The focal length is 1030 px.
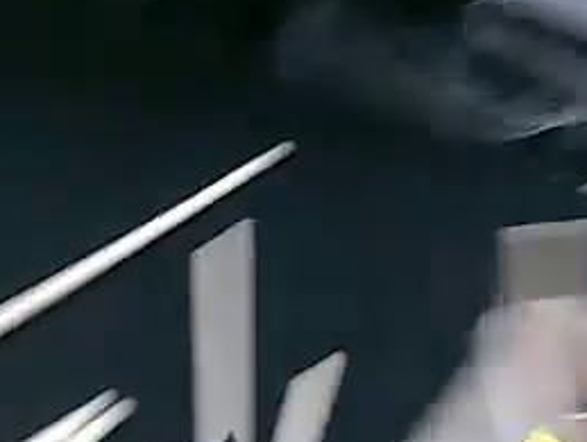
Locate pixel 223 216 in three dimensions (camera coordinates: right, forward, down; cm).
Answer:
(-2.7, 39.7, -0.2)

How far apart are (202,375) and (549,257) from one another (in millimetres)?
180

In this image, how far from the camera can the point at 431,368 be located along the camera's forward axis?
1.259ft

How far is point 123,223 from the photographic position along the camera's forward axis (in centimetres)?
37.8

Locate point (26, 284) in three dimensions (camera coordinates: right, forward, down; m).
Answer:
(-0.090, 0.346, 0.021)

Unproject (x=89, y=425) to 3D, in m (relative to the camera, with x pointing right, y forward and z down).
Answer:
(-0.064, 0.320, 0.064)

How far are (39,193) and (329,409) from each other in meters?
0.130

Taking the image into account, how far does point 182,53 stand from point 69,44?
49 mm

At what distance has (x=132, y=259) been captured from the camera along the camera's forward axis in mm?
369

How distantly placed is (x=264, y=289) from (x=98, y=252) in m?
0.062

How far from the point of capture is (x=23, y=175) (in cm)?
37.6

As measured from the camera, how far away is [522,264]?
441 mm

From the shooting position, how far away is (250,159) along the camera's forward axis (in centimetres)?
42.2

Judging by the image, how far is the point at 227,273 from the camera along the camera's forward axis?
0.380 m

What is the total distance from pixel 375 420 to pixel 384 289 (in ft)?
0.202

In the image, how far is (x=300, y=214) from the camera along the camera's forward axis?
0.412 meters

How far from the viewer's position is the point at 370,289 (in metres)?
0.399
